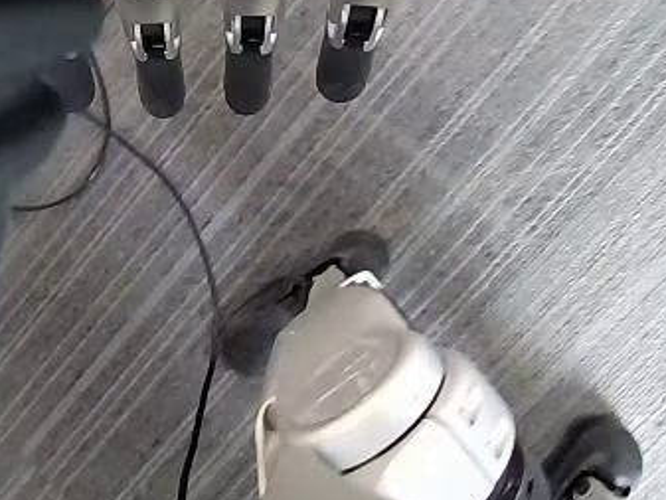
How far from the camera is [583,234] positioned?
667 millimetres

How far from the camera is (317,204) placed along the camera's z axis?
2.119 ft

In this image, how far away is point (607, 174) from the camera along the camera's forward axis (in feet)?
2.165

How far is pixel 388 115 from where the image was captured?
2.085ft

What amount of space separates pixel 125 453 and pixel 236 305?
0.212m

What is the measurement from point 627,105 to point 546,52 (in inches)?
3.47

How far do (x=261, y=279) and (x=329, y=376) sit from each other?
1.160 ft

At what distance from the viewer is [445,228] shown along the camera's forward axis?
65.7 cm

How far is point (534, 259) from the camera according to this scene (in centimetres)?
66.8

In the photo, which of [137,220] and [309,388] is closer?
[309,388]

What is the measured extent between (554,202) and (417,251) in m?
0.133

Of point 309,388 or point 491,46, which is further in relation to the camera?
point 491,46

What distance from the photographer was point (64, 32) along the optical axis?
2.25 inches

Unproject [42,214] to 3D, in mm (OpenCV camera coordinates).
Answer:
(-313, -36, 629)

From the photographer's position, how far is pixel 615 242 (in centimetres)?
67.1

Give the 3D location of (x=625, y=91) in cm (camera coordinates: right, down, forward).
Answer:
(26.4, -15.0, 64.9)

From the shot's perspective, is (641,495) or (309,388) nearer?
(309,388)

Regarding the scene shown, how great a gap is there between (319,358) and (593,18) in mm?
478

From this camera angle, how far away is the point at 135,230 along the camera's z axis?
25.13 inches

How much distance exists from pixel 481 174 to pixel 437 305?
0.135 meters

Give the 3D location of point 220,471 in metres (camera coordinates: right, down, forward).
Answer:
(-0.123, 0.240, 0.689)
